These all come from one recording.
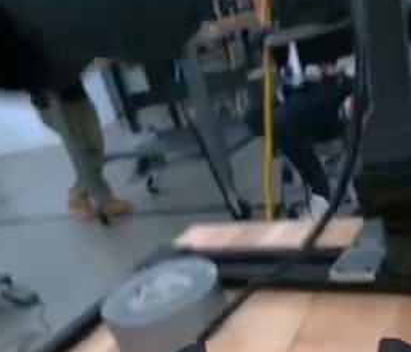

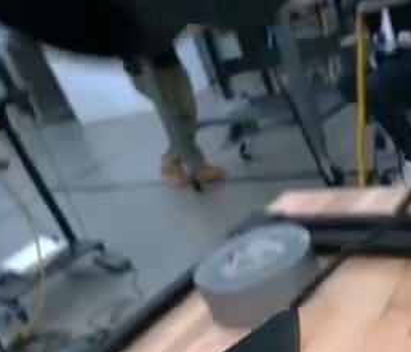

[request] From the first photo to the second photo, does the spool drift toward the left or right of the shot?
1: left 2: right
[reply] 2
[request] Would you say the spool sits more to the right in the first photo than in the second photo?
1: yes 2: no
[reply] 2
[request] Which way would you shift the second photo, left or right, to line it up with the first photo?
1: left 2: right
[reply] 1
